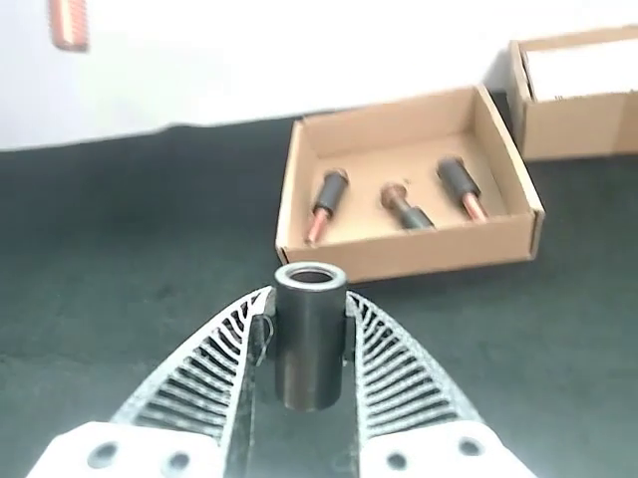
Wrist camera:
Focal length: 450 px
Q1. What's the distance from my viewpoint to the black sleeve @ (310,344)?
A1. 0.121 meters

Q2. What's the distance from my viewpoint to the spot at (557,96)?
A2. 0.306 meters

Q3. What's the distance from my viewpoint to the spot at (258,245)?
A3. 0.349 meters

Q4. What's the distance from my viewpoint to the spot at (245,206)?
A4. 0.388 meters

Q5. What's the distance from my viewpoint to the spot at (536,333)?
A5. 0.246 meters

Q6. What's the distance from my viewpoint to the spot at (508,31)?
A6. 0.387 meters

